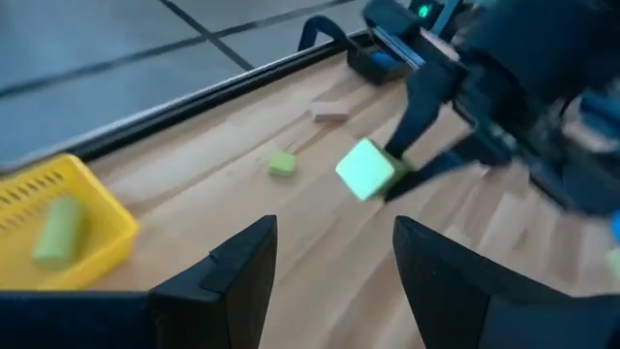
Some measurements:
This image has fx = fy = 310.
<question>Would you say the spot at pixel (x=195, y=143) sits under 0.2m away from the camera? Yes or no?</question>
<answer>no</answer>
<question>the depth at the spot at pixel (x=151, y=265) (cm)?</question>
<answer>Somewhere near 31.4cm.</answer>
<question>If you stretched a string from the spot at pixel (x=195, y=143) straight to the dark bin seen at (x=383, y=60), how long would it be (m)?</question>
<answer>Roughly 0.425m.</answer>
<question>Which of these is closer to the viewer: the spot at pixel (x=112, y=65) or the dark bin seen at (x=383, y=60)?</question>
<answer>the dark bin seen at (x=383, y=60)</answer>
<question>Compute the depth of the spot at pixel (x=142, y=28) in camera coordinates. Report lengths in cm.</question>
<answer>I'd estimate 204.3cm.</answer>
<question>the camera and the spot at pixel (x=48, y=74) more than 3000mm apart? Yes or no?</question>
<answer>no</answer>
